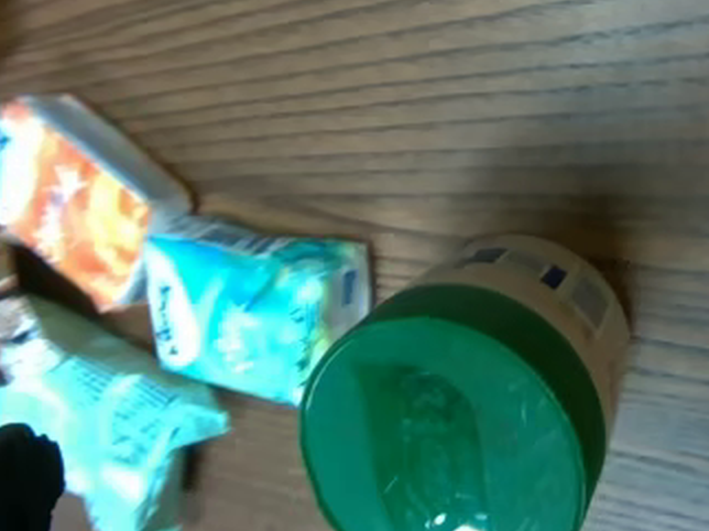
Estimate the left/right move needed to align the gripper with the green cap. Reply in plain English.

In the left-right direction, the green cap is displaced from the claw by 0.006 meters to the right.

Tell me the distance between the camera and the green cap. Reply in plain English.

The green cap appears at a camera distance of 0.145 meters.

